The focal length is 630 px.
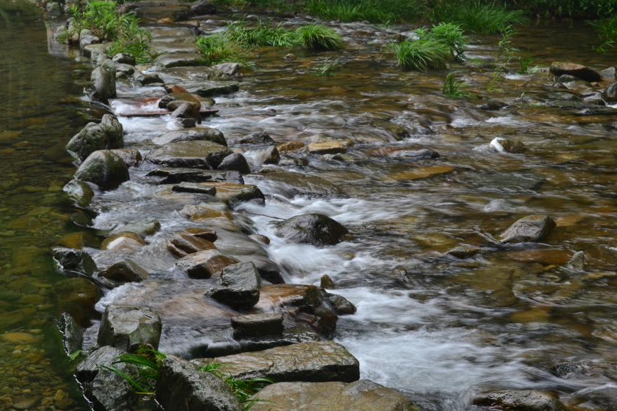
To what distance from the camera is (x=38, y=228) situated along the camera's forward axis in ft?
14.1

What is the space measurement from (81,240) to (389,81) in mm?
6575

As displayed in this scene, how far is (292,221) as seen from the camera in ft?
15.6

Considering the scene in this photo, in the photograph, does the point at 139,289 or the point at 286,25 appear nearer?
the point at 139,289

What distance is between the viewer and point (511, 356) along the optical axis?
3194 millimetres

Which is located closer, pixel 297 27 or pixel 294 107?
pixel 294 107

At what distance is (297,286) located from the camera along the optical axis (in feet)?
11.8

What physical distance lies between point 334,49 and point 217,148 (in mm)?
6882

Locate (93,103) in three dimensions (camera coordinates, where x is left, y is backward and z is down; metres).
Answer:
(2.76, -8.06, -1.31)

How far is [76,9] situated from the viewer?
13.5m

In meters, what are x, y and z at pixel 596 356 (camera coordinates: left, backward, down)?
(-1.45, -3.16, 0.76)

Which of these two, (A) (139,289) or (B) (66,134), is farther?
(B) (66,134)

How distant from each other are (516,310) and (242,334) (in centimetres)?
162

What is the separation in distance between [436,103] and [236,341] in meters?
6.00

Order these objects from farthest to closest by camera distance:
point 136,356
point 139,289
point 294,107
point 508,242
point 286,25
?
point 286,25 > point 294,107 > point 508,242 > point 139,289 > point 136,356

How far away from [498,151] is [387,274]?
308 cm

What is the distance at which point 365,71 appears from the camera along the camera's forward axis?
10.5 m

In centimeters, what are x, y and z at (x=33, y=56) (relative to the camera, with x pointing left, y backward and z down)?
(496, -1131, -270)

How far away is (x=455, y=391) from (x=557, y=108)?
6231 millimetres

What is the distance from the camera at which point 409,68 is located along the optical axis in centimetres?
1059

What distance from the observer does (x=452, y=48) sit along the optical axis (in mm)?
11092

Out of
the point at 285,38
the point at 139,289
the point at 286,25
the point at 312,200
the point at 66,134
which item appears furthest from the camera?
the point at 286,25

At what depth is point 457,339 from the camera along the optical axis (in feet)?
11.0
